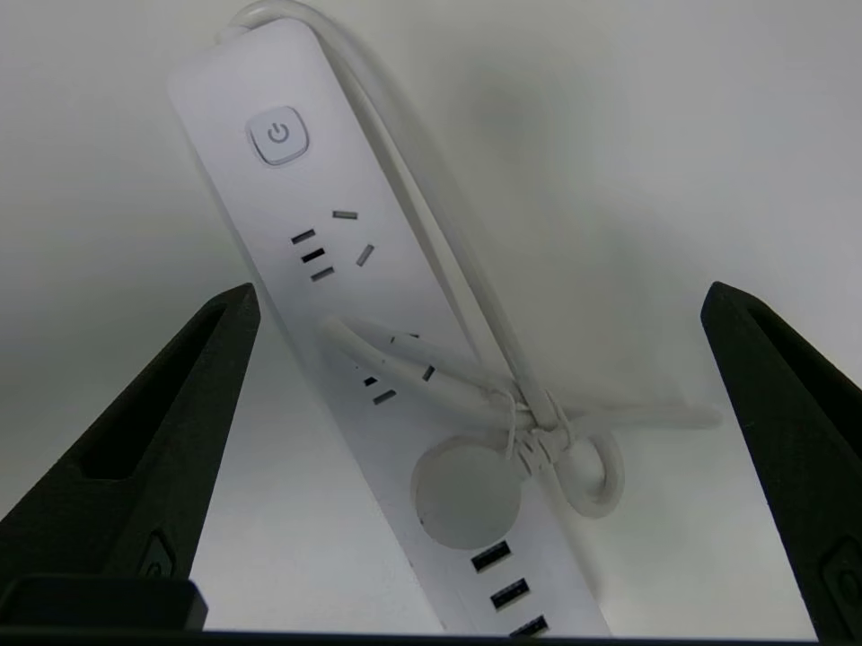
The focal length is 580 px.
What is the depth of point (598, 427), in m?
0.23
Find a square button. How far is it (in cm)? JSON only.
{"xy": [277, 131], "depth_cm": 17.8}
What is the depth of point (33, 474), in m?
0.20
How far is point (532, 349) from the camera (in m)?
0.23
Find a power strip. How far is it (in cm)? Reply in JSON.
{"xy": [313, 212], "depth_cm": 18.2}
